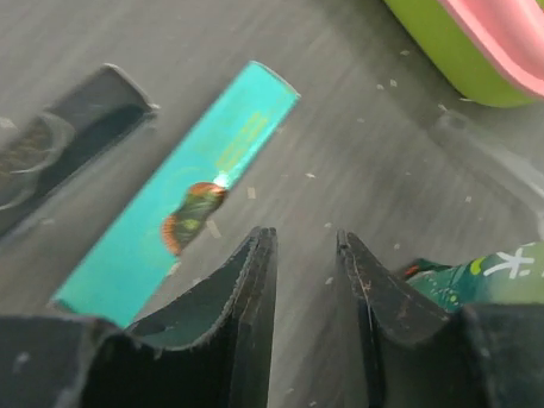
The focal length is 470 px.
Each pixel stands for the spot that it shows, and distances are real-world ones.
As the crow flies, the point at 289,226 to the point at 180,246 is 9.2 cm.
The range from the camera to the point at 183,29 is 35.1 cm.
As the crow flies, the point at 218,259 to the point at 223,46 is 16.1 cm.
